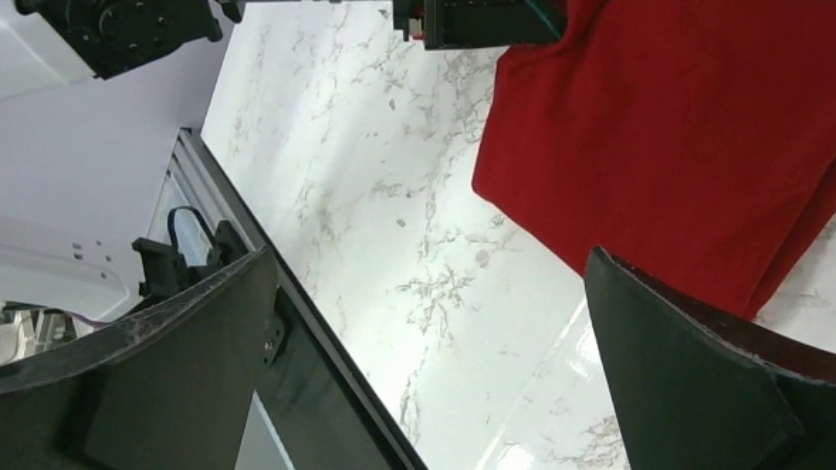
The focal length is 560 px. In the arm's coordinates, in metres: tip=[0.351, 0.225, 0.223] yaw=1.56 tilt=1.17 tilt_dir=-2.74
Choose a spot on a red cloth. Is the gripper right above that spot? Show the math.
Red cloth: at (708, 108)
Where the gripper would land: (683, 263)
Offset right in the picture ≈ 0.018 m
Offset up in the picture ≈ 0.078 m
Picture right, in the arm's axes = (cos(yaw), sin(yaw)) = (cos(1.56), sin(1.56)) = (0.011, 1.000)
Picture up, in the arm's axes = (-sin(yaw), cos(yaw)) = (-1.000, 0.011)
Move = offset right × picture right + offset up × picture up = 0.018 × (0.011, 1.000) + 0.078 × (-1.000, 0.011) = (-0.078, 0.019) m
Goal = tip + move = (0.351, 0.225) + (-0.078, 0.019) = (0.273, 0.244) m
Length of the move = √((-0.078)² + 0.019²) = 0.080 m
Lined up (within 0.02 m)? 0.080 ≥ 0.02, so no
